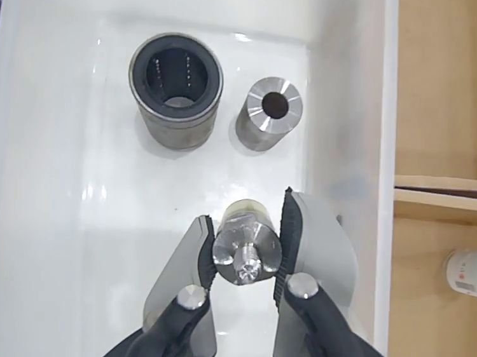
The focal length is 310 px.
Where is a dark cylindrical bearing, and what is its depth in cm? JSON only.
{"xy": [176, 77], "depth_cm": 19.6}
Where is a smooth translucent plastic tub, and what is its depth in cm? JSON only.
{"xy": [86, 208], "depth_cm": 21.9}
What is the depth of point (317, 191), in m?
0.243
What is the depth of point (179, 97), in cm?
22.2
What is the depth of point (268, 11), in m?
0.220
